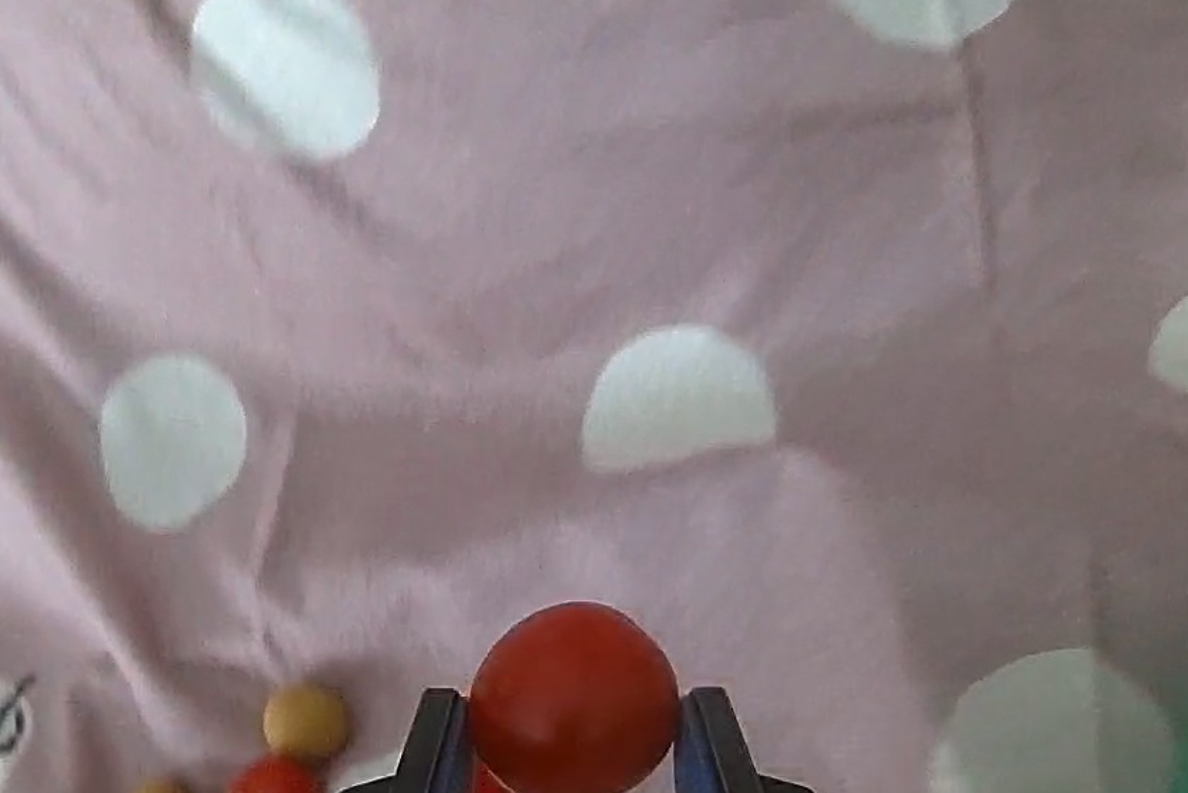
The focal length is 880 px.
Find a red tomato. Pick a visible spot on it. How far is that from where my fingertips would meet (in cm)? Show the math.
Where the fingertips would meet: at (581, 728), depth: about 12.9 cm
Red tomato: at (574, 704), depth: about 11.0 cm
Forward = object depth - fingertip depth = 11.0 - 12.9 = -1.9 cm
Right of the fingertips: about -0.1 cm
Down from the fingertips: about -0.9 cm
Total distance = sqrt(forward^2 + right^2 + down^2) = sqrt((-1.9)^2 + (-0.1)^2 + (-0.9)^2) = 2.1 cm
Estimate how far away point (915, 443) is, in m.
0.262
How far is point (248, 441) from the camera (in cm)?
32.1
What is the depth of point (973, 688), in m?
0.177
